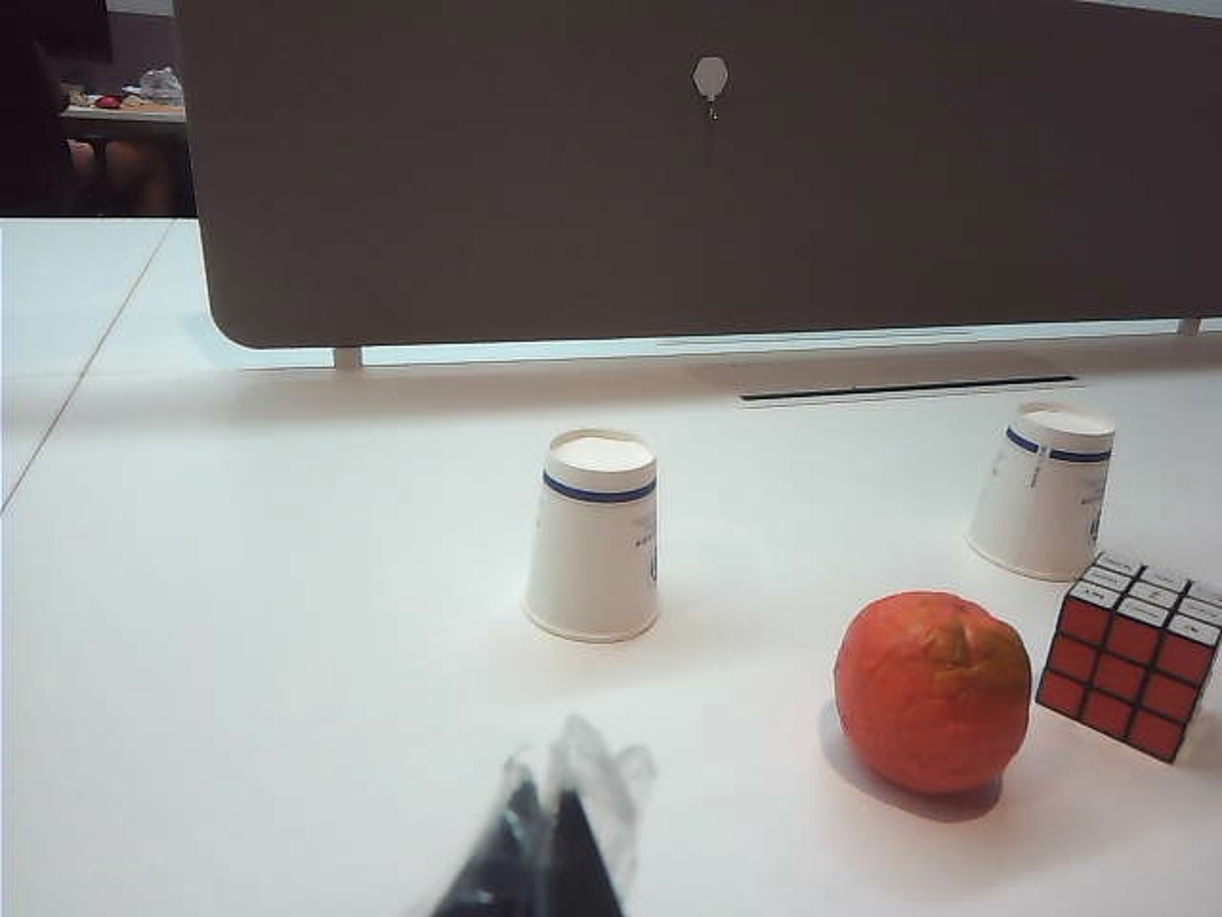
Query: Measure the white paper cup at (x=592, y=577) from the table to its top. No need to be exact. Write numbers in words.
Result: nine centimetres
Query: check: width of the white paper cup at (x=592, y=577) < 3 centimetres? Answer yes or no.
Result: no
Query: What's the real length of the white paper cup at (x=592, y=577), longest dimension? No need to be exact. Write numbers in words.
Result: ten centimetres
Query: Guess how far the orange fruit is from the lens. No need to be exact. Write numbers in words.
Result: thirty-one centimetres
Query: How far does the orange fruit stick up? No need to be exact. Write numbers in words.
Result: seven centimetres
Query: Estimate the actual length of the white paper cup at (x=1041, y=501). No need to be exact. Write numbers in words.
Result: ten centimetres
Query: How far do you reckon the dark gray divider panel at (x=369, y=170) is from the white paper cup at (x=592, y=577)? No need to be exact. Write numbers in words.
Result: forty-four centimetres
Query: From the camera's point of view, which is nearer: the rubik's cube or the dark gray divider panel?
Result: the rubik's cube
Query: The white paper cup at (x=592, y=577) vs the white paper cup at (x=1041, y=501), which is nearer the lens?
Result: the white paper cup at (x=592, y=577)
